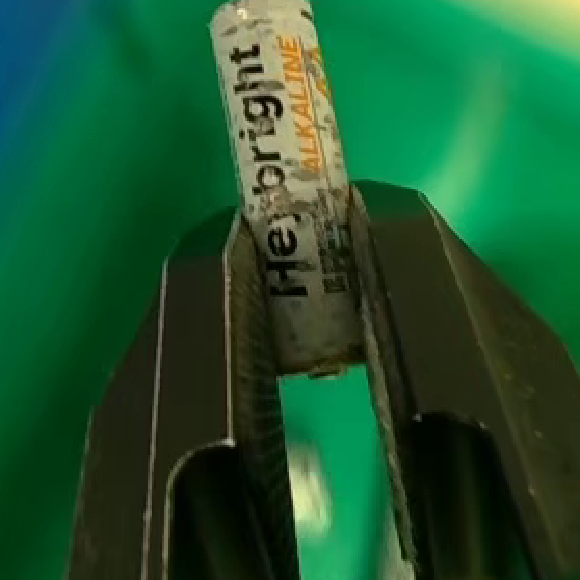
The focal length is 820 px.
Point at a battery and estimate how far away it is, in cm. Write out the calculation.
Pixel: (287, 150)
Edges: (243, 191), (345, 172)
Span in the image = √((345 - 243)² + (191 - 172)²) = 104 px
Actual span ≈ 1.2 cm
Depth = focal length × actual span / span in the image = 820 × 1.2 / 104 = 9.5 cm
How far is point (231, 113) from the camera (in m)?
0.100
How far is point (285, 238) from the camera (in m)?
0.094
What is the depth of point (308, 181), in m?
0.095
